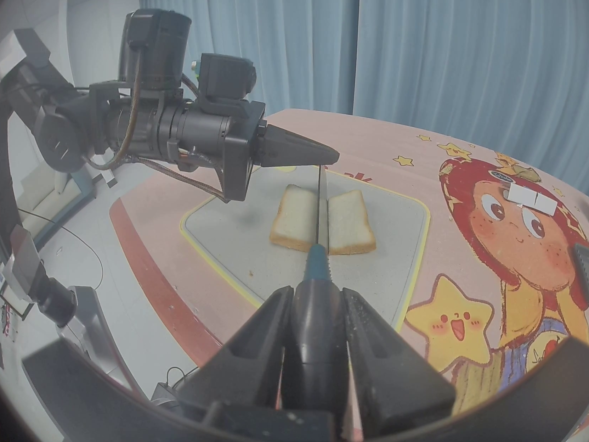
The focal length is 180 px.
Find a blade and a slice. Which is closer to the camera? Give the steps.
Blade: at (322, 210), depth ≈ 19.5 cm
Slice: at (350, 234), depth ≈ 17.1 cm
Depths: 17.1 < 19.5
Answer: slice
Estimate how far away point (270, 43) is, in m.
0.984
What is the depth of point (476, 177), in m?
0.271
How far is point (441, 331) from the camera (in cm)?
10.7
